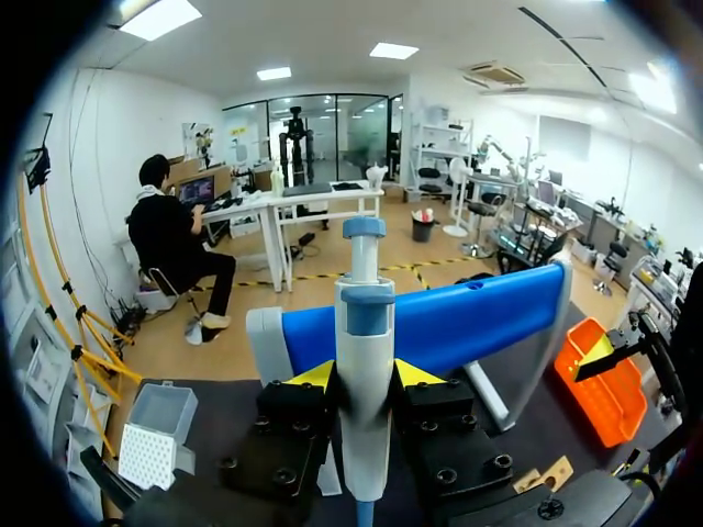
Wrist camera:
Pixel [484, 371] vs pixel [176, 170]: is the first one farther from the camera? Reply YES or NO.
NO.
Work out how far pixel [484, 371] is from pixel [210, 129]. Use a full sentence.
Measured in 3D, the distance from pixel [484, 371] to pixel [210, 129] is 5.42 metres.
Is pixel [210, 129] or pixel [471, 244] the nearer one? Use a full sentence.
Of pixel [210, 129] and pixel [471, 244], nearest the camera position is pixel [471, 244].
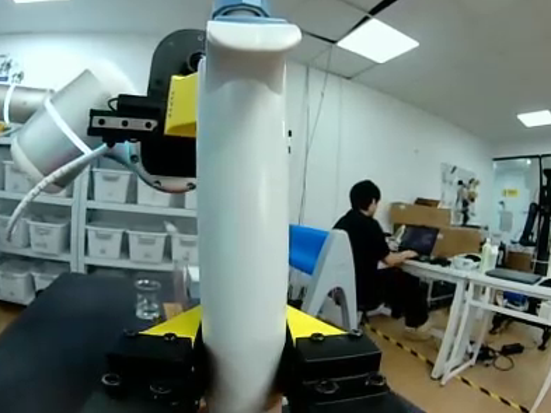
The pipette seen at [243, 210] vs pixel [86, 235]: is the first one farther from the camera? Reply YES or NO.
NO.
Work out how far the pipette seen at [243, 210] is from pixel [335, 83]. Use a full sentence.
Measured in 3D, the distance from the pipette seen at [243, 210] to pixel [335, 83] is 3.54 metres.
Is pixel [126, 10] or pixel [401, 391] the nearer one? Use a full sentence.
Of pixel [126, 10] and pixel [401, 391], nearest the camera position is pixel [401, 391].
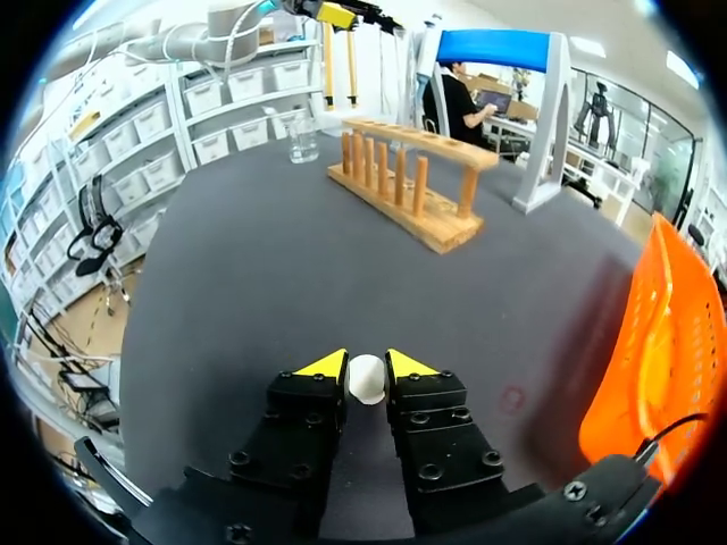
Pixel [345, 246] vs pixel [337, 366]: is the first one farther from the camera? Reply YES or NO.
YES.
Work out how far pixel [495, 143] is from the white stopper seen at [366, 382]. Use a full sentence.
Measured in 3D, the distance from pixel [495, 143] to the white stopper seen at [366, 382] is 3.47 metres.
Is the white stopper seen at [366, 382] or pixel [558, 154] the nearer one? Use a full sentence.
Of the white stopper seen at [366, 382] and pixel [558, 154], nearest the camera position is the white stopper seen at [366, 382].
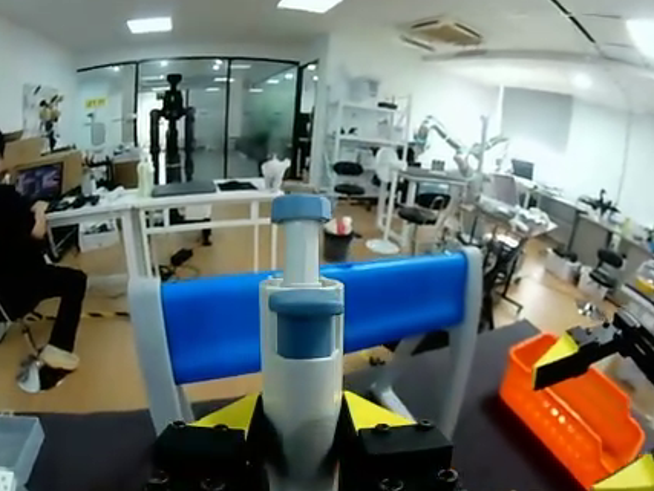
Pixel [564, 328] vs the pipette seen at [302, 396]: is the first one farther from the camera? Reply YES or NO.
YES.
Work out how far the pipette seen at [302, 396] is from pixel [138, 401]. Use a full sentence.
Measured in 3D, the distance from the pipette seen at [302, 396] to pixel [138, 401] is 1.50 metres.
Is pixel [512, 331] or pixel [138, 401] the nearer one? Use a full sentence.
Of pixel [512, 331] and pixel [138, 401], nearest the camera position is pixel [512, 331].
